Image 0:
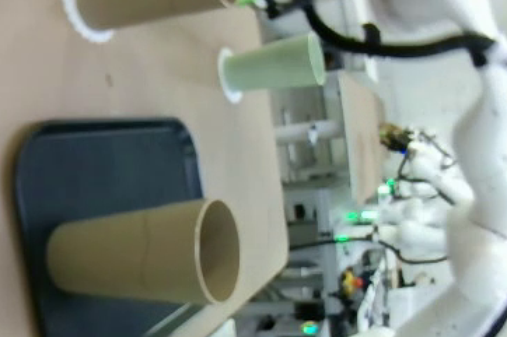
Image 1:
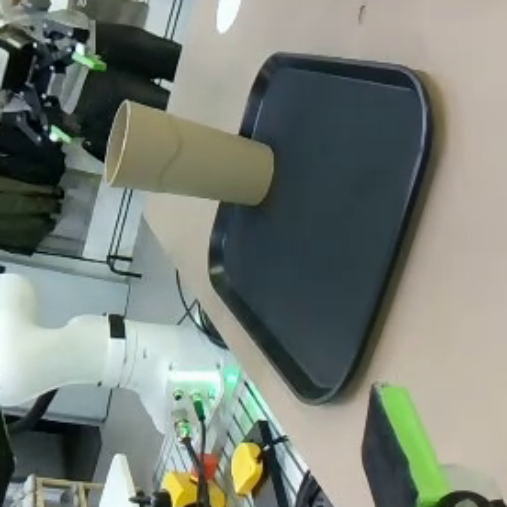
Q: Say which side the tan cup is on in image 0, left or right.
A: left
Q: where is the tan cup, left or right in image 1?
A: left
